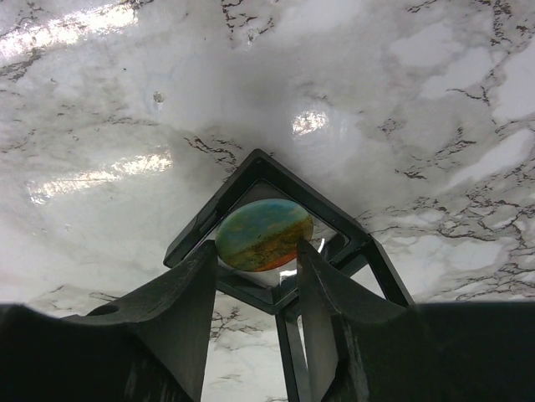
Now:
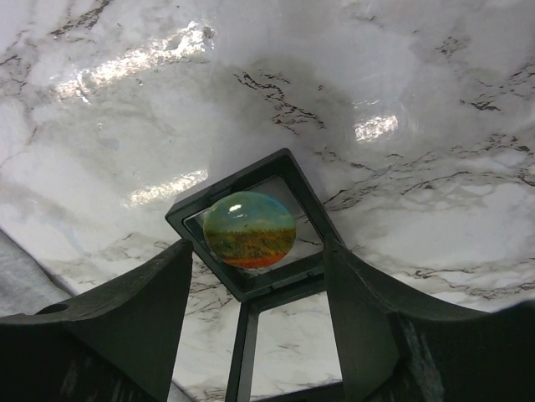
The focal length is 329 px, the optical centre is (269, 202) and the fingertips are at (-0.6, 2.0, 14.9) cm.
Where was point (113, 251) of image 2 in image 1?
[39, 304]
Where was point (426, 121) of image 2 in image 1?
[366, 185]
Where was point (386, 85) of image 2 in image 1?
[332, 155]
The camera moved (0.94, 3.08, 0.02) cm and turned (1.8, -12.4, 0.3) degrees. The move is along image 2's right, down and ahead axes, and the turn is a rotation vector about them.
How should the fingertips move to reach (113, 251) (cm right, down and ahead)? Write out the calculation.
Same point in image 1: (39, 304)
Lens distortion: small
Without the rotation = (39, 304) rotated by (-1.8, 12.4, -0.3) degrees = (131, 304)
Parallax in y = 304 - 251 = 53 px
Pixels from centre = 304 - 202 = 102 px
Depth = (focal length · move down - pixels from centre · move ahead) / parallax = (329 · 3.08 - 102 · 0.02) / 53 = (1013.32 - 2.04) / 53 = 1011.28 / 53 = 19.1 cm
Right of the camera ≈ -9.2 cm
Down from the camera ≈ 2.9 cm
Offset = (right, down, depth) - fingertips = (-9.2, 2.9, 19.1) - (-0.6, 2.0, 14.9) = (-8.6, 0.9, 4.2) cm
Between the fingers? no
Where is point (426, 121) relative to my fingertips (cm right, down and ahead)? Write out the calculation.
Same point in image 1: (366, 185)
Lens distortion: small
Without the rotation = (366, 185) rotated by (-1.8, 12.4, -0.3) degrees = (450, 194)
Parallax in y = 194 - 121 = 73 px
Pixels from centre = 194 - 202 = -8 px
Depth = (focal length · move down - pixels from centre · move ahead) / parallax = (329 · 3.08 - (-8) · 0.02) / 73 = (1013.32 - (-0.16)) / 73 = 1013.48 / 73 = 13.9 cm
Right of the camera = (x - centre x) · depth / focal length = (426 - 269) · 13.9 / 329 = 6.6 cm
Down from the camera = (y - centre y) · depth / focal length = (121 - 202) · 13.9 / 329 = -3.4 cm
Offset = (right, down, depth) - fingertips = (6.6, -3.4, 13.9) - (-0.6, 2.0, 14.9) = (7.2, -5.4, -1.0) cm
Between the fingers? no
